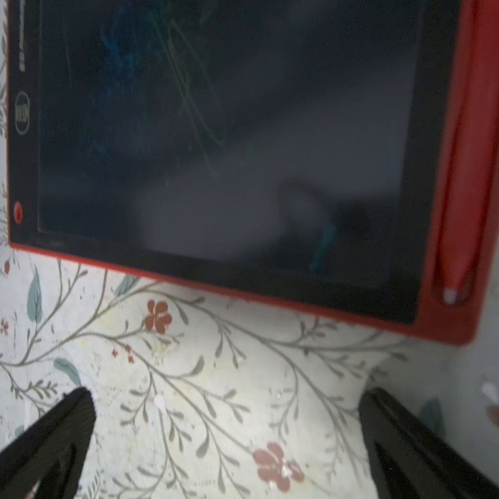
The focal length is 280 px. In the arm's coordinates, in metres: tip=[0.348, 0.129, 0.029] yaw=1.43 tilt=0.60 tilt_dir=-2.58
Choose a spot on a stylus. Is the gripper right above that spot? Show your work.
Stylus: at (470, 169)
Where the gripper would land: (253, 378)
Error right in the image ≈ 0.068 m
Error up in the image ≈ 0.071 m
Image right, in the arm's axes = (cos(yaw), sin(yaw)) = (cos(1.43), sin(1.43)) = (0.140, 0.990)
Image up, in the arm's axes = (-sin(yaw), cos(yaw)) = (-0.990, 0.140)
Move = error right · image right + error up · image up = 0.068 · (0.140, 0.990) + 0.071 · (-0.990, 0.140) = (-0.061, 0.077) m
Goal = tip + move = (0.348, 0.129) + (-0.061, 0.077) = (0.287, 0.206) m
Length of the move = √((-0.061)² + 0.077²) = 0.098 m
Lined up (within 0.02 m)? 0.098 ≥ 0.02, so no
